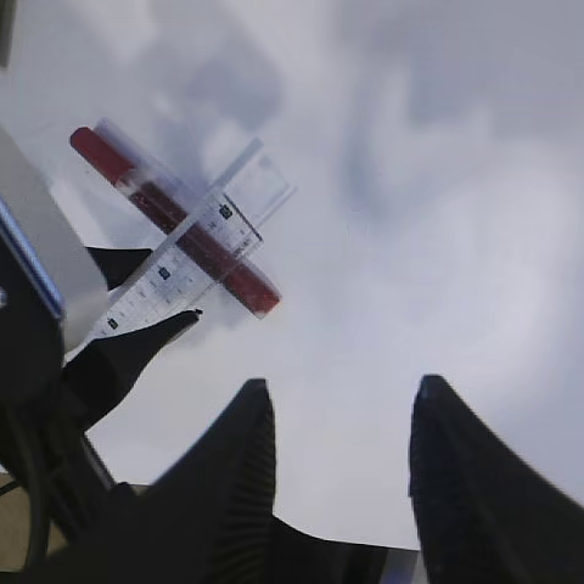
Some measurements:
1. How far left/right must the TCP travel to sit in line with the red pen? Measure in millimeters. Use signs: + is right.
-42
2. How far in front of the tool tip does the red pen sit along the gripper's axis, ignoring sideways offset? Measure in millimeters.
161
